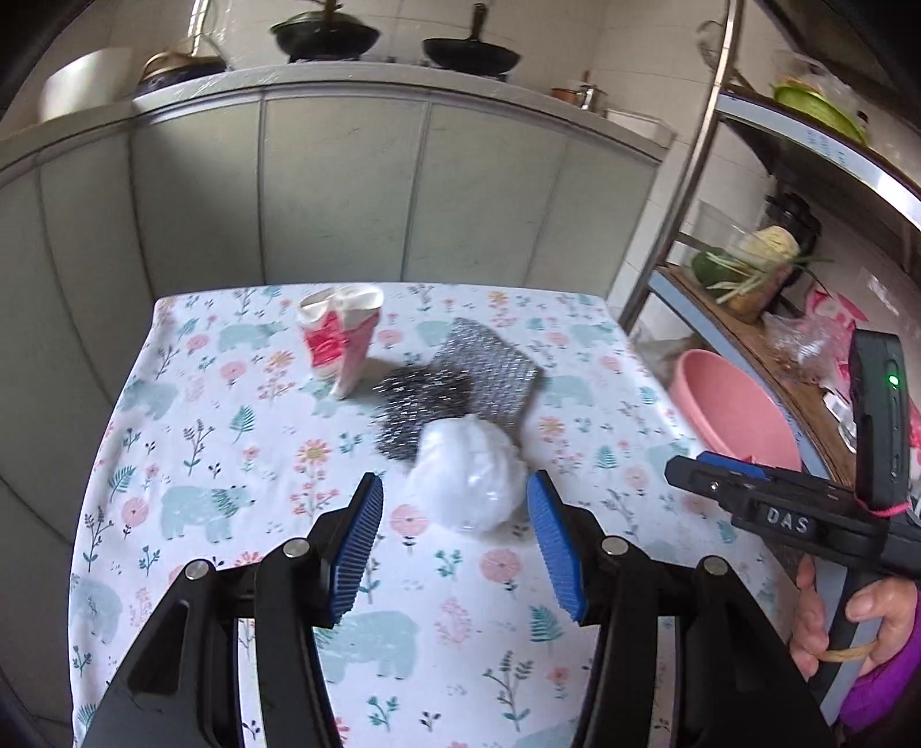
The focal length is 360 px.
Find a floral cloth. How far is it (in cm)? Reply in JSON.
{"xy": [225, 450], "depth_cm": 19.4}
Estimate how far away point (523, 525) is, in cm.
20.3
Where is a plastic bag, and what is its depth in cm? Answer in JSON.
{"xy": [468, 476], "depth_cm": 16.4}
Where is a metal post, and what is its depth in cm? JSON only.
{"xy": [705, 133], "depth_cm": 37.9}
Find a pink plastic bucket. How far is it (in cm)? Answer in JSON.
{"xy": [724, 403], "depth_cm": 42.5}
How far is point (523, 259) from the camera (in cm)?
103.9
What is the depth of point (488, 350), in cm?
30.2
